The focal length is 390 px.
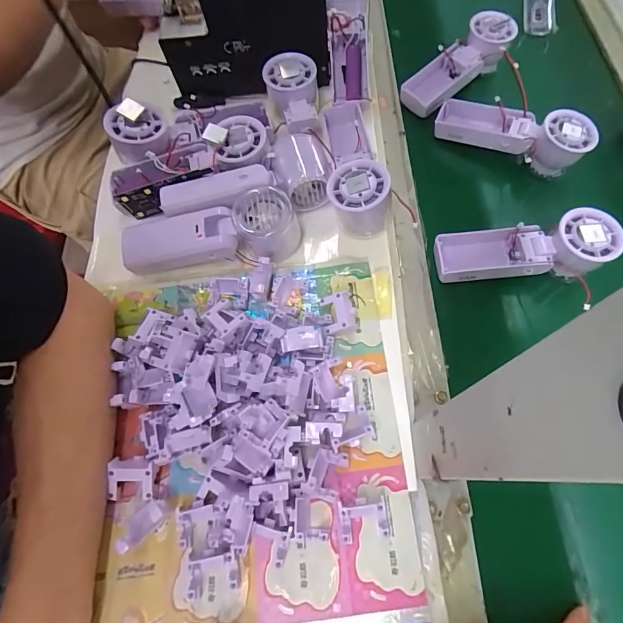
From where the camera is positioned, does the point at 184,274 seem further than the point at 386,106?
No

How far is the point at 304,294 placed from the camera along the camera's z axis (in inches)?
14.80

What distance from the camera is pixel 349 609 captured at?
0.290 metres

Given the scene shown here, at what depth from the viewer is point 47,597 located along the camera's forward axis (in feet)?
0.900

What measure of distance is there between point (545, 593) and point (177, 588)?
0.898ft

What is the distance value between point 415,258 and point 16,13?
21.11 inches

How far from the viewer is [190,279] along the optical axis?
1.297ft

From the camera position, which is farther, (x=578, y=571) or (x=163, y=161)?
(x=163, y=161)

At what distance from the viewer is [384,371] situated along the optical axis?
0.342 meters

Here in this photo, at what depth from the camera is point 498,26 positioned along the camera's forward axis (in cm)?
44.3

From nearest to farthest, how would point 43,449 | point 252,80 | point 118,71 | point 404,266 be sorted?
1. point 43,449
2. point 404,266
3. point 252,80
4. point 118,71

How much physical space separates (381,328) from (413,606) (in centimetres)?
20.4

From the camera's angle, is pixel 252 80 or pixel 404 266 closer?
pixel 404 266

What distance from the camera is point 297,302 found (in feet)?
1.232

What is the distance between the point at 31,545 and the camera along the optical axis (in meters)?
0.276

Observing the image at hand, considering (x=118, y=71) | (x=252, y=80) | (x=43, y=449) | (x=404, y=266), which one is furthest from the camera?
(x=118, y=71)

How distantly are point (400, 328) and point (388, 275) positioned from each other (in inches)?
2.04

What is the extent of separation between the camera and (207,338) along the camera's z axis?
1.182 ft

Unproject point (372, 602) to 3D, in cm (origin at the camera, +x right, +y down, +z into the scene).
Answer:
(4.5, 20.5, 29.1)

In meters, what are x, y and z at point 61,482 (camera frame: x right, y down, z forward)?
(-0.169, 0.115, 0.291)

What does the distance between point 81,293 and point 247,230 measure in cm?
14.6

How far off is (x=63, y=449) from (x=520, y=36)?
2.370 feet

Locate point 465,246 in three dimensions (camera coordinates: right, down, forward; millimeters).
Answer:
(162, -69, 398)
